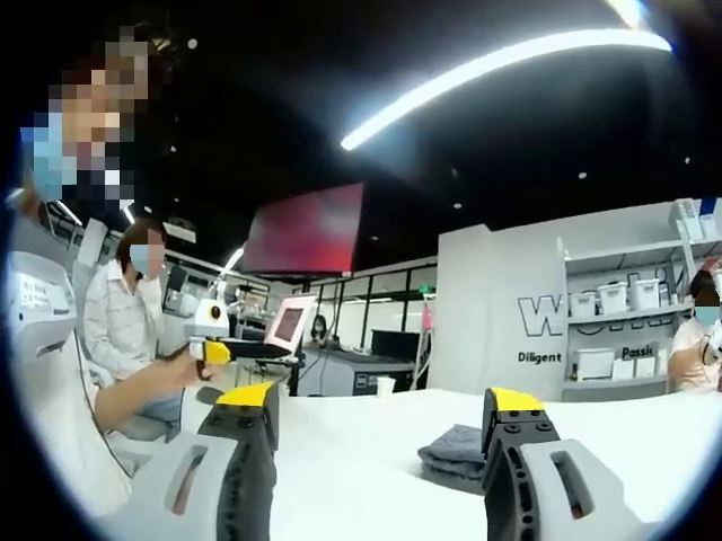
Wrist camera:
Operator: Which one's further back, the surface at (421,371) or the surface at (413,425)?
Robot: The surface at (421,371).
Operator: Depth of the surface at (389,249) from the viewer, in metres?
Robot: 4.37 m.
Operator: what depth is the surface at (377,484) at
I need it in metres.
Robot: 0.27 m.
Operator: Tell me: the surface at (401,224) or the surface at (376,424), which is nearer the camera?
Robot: The surface at (376,424).
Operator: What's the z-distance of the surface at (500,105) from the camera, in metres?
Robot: 1.47 m.
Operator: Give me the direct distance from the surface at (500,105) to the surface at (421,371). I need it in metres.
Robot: 3.08 m.
